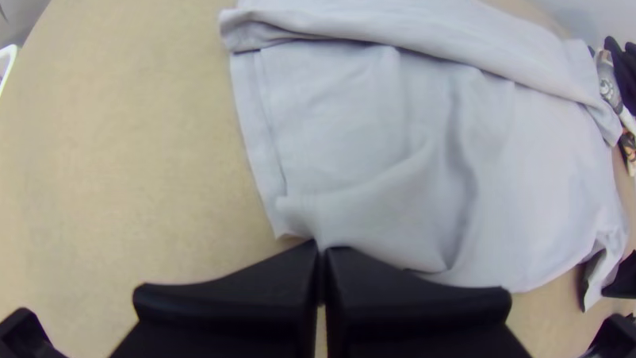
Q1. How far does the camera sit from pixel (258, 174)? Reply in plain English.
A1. That's 0.174 m.

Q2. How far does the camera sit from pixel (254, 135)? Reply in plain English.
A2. That's 0.180 m.

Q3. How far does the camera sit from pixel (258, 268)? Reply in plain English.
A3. That's 0.069 m.

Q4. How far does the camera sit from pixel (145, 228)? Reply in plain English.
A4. That's 0.152 m.

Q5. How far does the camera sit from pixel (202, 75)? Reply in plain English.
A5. That's 0.183 m.

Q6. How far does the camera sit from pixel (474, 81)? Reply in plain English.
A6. That's 0.215 m.

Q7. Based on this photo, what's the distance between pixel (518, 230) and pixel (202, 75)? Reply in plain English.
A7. Somewhere around 0.290 m.

